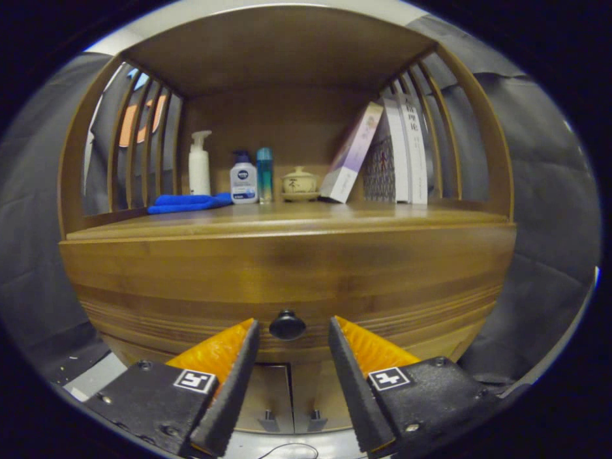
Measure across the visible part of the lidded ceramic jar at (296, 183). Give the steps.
Physical span ≈ 7.6 cm
Edges: (282, 183), (318, 183)
Span in the image = 318 − 282 = 36 px
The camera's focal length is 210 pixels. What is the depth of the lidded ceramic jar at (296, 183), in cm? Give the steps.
Depth = focal length × physical span ÷ span in the image = 210 × 7.6 ÷ 36 = 44.3 cm
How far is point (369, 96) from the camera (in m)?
0.429
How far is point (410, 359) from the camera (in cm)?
8.0
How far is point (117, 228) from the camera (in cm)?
17.1
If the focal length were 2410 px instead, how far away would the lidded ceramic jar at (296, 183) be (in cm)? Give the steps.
Depth = focal length × physical span ÷ span in the image = 2410 × 7.6 ÷ 36 = 508.8 cm
